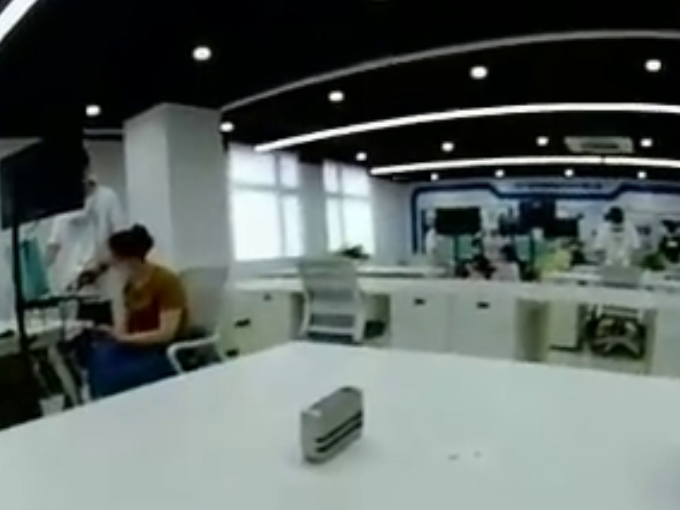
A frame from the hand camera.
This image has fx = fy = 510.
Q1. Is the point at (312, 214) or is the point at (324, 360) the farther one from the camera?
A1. the point at (312, 214)

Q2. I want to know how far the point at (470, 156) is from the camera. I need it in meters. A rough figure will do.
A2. 5.8 m

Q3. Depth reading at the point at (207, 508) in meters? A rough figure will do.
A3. 0.5 m

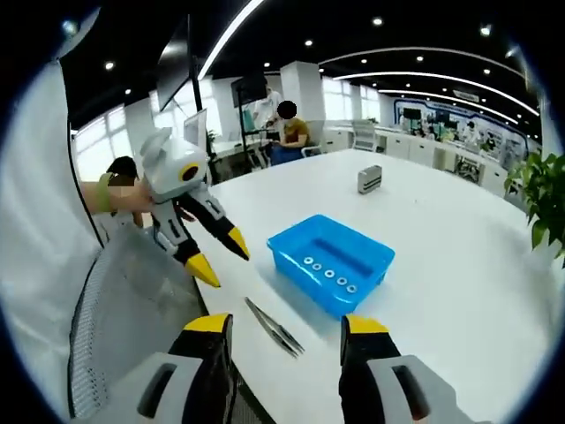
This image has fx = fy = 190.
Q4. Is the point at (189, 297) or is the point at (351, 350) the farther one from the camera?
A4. the point at (189, 297)

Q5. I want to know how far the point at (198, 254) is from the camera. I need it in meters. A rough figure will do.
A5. 0.2 m

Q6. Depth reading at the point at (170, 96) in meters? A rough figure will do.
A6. 0.6 m

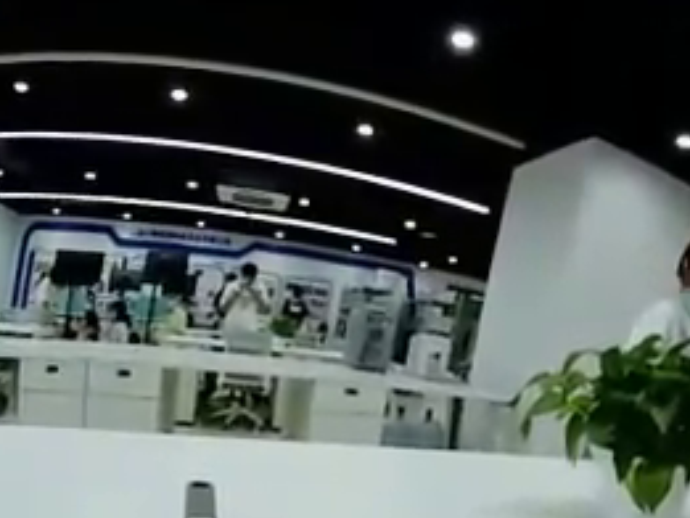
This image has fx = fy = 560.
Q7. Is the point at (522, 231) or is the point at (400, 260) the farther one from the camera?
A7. the point at (400, 260)

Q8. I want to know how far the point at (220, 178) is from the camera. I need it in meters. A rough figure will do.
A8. 5.8 m

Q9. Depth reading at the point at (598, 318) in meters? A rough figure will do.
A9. 2.9 m

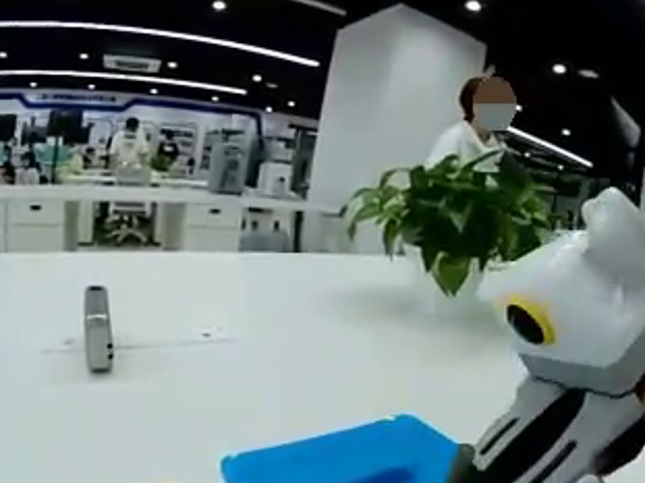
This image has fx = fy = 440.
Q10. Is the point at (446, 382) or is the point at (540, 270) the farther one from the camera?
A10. the point at (446, 382)

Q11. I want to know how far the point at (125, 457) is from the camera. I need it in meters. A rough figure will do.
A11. 0.3 m

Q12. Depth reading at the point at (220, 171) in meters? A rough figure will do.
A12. 3.4 m

